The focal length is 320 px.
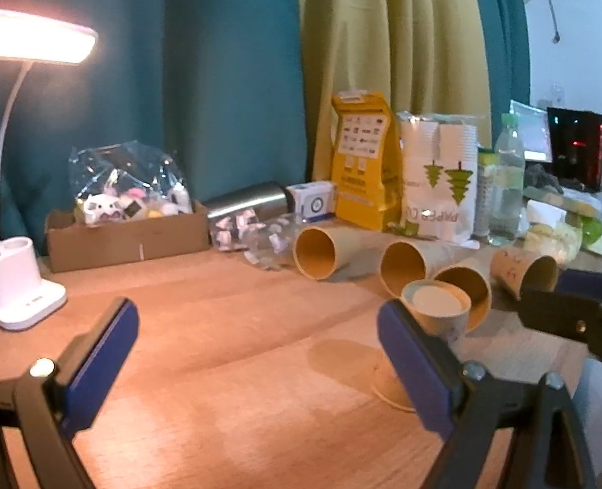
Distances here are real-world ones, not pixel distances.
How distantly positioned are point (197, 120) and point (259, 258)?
10.34 inches

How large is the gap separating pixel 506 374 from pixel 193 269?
40.7cm

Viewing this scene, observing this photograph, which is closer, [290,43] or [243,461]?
[243,461]

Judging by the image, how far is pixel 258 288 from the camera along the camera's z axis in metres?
0.40

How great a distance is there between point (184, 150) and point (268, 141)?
160 mm

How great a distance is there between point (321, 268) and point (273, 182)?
9.69 inches

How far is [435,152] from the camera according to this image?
507mm

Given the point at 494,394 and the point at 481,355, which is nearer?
the point at 494,394

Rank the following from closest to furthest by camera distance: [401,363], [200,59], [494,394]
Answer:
[494,394]
[401,363]
[200,59]

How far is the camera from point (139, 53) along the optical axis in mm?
428

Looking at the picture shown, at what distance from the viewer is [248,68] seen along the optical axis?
0.50m

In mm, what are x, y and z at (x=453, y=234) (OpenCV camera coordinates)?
(275, -13, 530)

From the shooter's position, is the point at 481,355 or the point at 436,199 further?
the point at 436,199

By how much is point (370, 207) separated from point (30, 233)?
0.62m

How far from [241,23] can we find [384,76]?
1.255 feet

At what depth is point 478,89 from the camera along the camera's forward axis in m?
0.84

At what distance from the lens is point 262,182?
606mm

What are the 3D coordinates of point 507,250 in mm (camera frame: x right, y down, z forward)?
(281, 13, 369)

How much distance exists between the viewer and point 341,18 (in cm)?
52.6

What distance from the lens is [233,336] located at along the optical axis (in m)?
0.30

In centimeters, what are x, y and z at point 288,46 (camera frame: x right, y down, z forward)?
(-1.4, -38.5, 54.5)

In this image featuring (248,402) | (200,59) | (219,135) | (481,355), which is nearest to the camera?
(248,402)

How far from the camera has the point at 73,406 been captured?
0.06 meters
